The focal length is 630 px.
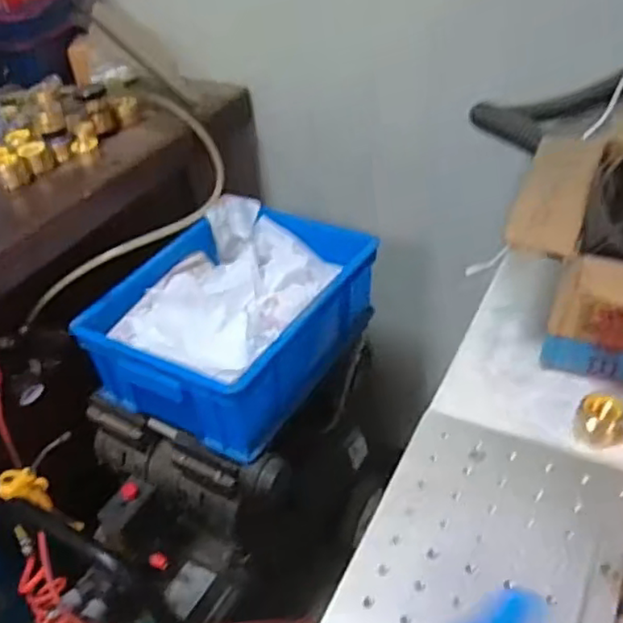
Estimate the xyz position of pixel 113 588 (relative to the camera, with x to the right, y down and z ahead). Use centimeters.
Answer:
(-25.2, 35.2, 74.3)

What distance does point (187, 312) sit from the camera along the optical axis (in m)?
0.836

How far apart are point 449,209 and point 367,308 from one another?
0.592ft

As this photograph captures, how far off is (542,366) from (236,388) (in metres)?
0.308

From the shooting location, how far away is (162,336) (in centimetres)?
77.3

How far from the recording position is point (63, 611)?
738mm

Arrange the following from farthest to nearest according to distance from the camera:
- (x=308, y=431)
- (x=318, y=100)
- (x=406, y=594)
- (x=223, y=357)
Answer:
(x=318, y=100)
(x=308, y=431)
(x=223, y=357)
(x=406, y=594)

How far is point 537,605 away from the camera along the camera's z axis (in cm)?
37.4

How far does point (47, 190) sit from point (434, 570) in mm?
692

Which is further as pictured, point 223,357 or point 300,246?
point 300,246

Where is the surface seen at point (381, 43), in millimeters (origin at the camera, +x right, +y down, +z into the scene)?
(93, -358, 915)

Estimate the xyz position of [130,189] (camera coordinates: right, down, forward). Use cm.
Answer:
(-23.8, -15.6, 83.9)

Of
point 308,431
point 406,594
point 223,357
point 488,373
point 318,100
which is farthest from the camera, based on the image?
point 318,100

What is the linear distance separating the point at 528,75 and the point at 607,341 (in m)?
0.423

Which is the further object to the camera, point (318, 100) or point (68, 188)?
point (318, 100)

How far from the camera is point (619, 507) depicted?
423mm

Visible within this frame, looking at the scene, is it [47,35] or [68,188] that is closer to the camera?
[68,188]

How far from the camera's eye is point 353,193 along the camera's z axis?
3.353 ft

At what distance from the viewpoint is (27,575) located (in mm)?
844

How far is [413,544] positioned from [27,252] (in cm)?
56.7

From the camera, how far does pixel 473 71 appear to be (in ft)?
2.783

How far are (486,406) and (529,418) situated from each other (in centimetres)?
3.3

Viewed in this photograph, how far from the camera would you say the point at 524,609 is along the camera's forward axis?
0.373 m
